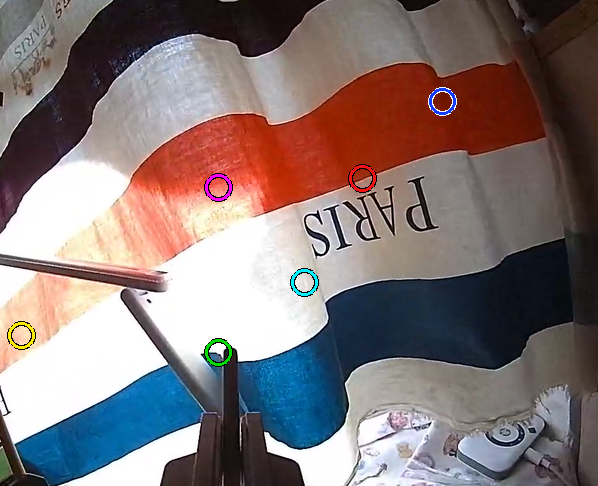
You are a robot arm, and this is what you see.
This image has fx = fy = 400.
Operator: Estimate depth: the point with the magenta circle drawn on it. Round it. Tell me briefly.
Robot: 23 cm.
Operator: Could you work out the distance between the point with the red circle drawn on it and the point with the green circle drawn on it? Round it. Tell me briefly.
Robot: Approximately 16 cm.
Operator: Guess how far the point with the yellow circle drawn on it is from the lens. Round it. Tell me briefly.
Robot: 32 cm or so.
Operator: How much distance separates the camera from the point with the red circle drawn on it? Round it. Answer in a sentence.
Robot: The camera is 29 cm from the point with the red circle drawn on it.
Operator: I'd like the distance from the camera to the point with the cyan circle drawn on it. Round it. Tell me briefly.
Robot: Depth: 24 cm.
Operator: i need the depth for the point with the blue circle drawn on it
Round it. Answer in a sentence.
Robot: It's 25 cm away.
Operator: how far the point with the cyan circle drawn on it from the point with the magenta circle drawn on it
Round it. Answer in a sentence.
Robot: That's roughly 8 cm.
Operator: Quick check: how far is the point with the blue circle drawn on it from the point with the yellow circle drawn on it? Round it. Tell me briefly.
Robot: Close to 43 cm.
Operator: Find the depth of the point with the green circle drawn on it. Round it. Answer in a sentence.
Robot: That's 25 cm.
